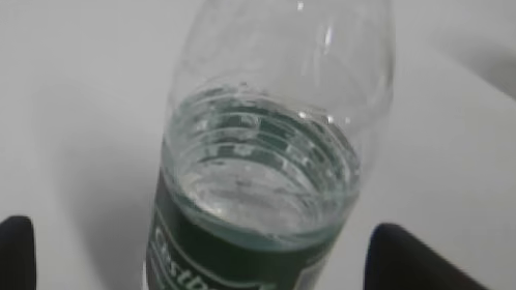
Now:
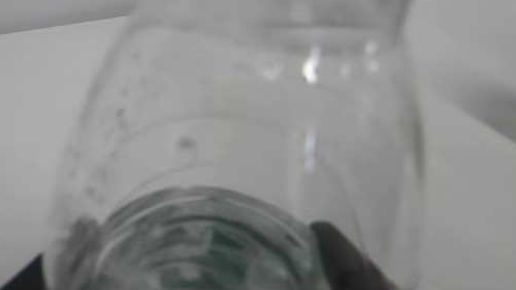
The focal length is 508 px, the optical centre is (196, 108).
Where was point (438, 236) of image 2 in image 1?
[436, 165]
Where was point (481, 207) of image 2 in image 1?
[477, 146]
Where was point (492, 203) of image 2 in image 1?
[487, 143]
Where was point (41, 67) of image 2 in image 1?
[108, 19]
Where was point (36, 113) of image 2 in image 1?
[107, 55]
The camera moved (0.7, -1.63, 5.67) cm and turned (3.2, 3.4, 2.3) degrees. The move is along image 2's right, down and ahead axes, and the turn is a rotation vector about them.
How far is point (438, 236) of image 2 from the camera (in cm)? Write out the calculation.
In image 1: (436, 165)
Lens distortion: small
Corrected for the turn = (436, 165) rotated by (-3.2, -3.4, -2.3) degrees = (404, 183)
Disparity in y = 183 − 236 = -53 px
Pixels from centre = 183 − 108 = 75 px
Depth = (focal length × move down − pixels from centre × move ahead) / disparity = (508 × (-1.63) − 75 × 5.67) / (-53) = (-828.04 − 425.25) / (-53) = -1253.29 / (-53) = 23.6 cm
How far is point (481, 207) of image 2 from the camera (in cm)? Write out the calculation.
In image 1: (477, 146)
Lens distortion: small
Corrected for the turn = (477, 146) rotated by (-3.2, -3.4, -2.3) degrees = (442, 163)
Disparity in y = 163 − 207 = -44 px
Pixels from centre = 163 − 108 = 55 px
Depth = (focal length × move down − pixels from centre × move ahead) / disparity = (508 × (-1.63) − 55 × 5.67) / (-44) = (-828.04 − 311.85) / (-44) = -1139.89 / (-44) = 25.9 cm
